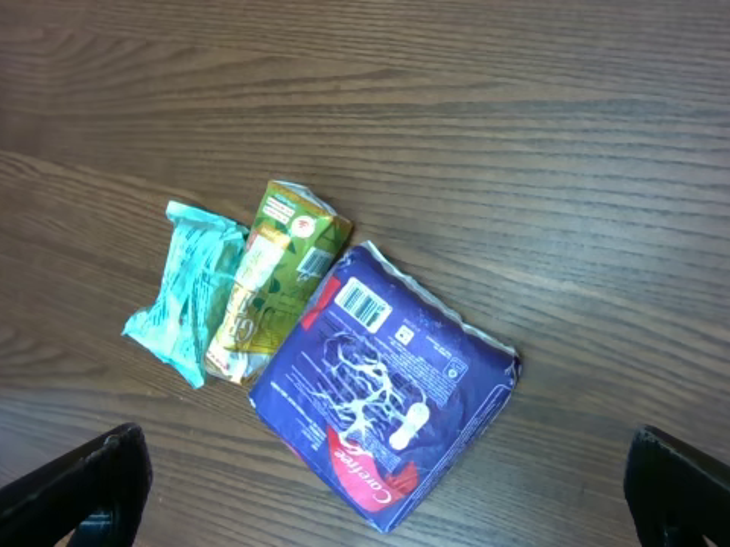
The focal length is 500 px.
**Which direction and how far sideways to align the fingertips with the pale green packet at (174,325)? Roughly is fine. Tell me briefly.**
15 cm to the left, more or less.

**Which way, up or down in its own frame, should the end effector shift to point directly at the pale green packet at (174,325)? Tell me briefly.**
You'd move down.

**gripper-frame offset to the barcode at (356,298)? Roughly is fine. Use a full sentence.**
It's 2 cm to the left, 7 cm down and 19 cm forward in the gripper's frame.

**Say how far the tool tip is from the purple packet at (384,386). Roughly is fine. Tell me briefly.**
19 cm, roughly.

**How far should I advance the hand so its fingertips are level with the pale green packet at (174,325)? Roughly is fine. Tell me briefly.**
Around 23 cm to go.

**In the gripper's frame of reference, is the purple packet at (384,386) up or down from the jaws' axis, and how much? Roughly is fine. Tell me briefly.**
It's 11 cm down.

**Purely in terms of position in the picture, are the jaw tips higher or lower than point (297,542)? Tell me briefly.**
In the picture, the jaw tips appear higher than point (297,542).

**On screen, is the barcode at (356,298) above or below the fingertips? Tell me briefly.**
In the 2D image, the barcode at (356,298) is above the fingertips.

